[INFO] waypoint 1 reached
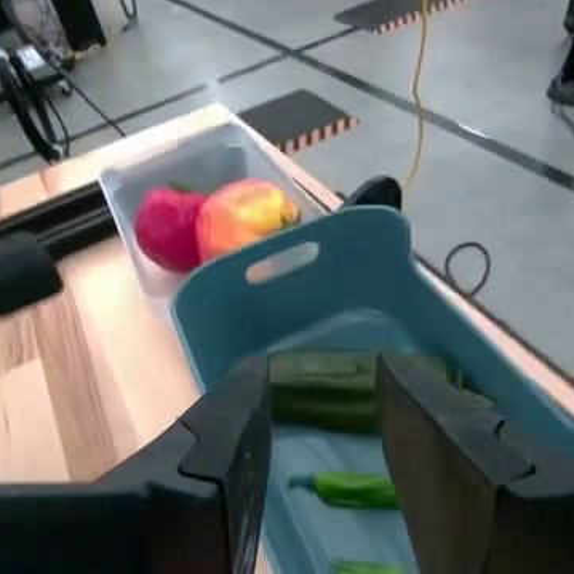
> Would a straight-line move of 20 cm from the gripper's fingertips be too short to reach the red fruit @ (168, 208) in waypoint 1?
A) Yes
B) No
A) Yes
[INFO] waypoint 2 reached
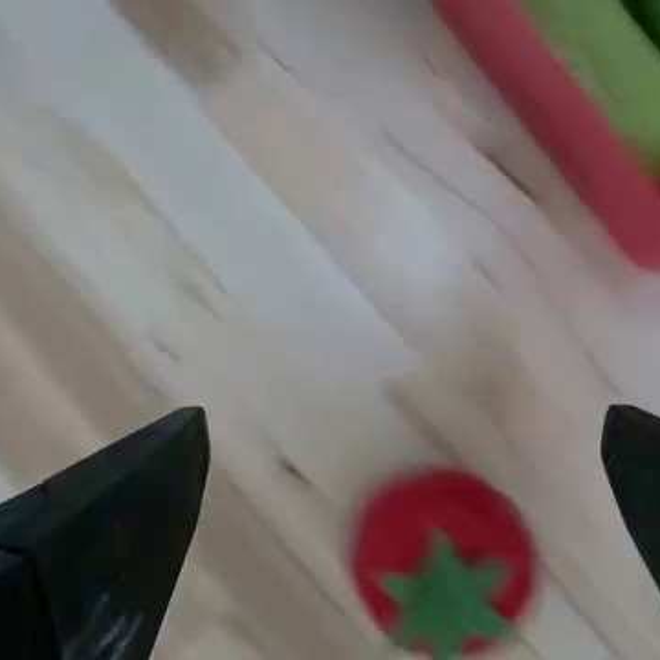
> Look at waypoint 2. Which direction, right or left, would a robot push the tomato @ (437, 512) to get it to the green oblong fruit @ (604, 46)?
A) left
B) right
B) right
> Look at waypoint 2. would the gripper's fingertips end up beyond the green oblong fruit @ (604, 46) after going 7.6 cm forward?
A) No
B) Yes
A) No
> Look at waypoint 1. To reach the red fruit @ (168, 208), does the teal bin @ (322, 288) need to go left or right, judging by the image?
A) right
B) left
B) left
